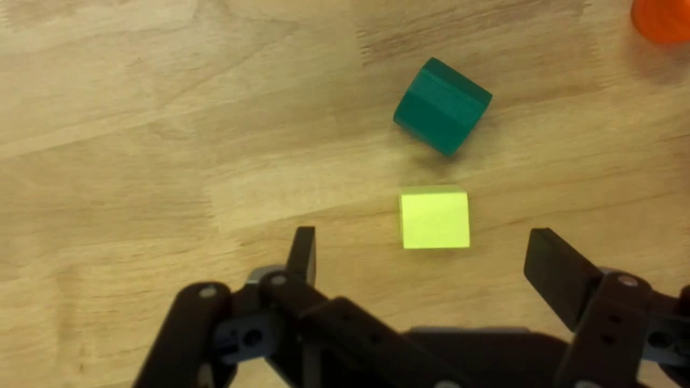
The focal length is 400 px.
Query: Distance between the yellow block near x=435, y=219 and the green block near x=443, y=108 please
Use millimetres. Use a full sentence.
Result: The Euclidean distance from the yellow block near x=435, y=219 to the green block near x=443, y=108 measures 57 millimeters.
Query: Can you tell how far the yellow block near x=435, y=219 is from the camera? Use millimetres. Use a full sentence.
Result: The distance from the camera to the yellow block near x=435, y=219 is 205 millimeters.
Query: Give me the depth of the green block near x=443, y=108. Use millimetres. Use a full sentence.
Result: The green block near x=443, y=108 appears at a camera distance of 197 millimeters.
